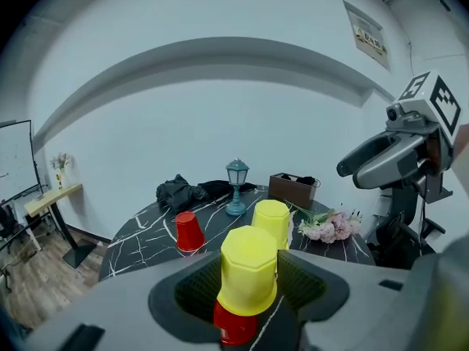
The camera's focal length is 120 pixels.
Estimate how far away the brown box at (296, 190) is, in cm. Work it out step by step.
True span ≈ 20.4 cm
Edge pixels: (270, 181), (313, 196)
Span in pixels = √((313 - 270)² + (196 - 181)²) = 46 px
Depth = focal length × true span / span in pixels = 120 × 20.4 / 46 = 53.2 cm
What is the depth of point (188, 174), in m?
0.715
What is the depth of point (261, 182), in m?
0.762
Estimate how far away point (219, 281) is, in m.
0.103
